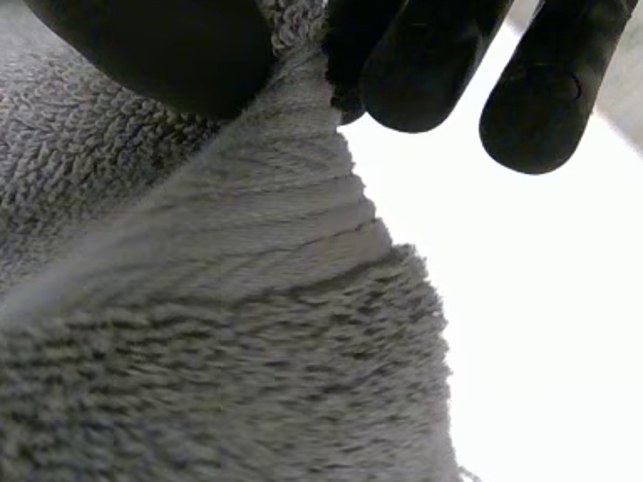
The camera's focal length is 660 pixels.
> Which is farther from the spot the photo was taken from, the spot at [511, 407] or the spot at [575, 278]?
the spot at [575, 278]
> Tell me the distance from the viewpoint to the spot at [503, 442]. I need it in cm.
roughly 43.3 cm
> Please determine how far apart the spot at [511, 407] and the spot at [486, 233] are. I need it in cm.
roughly 12.9 cm
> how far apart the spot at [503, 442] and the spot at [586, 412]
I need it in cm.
roughly 7.4 cm
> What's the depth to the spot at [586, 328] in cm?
roughly 49.8 cm
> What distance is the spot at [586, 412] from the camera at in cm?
roughly 46.4 cm
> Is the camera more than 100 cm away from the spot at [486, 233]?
no
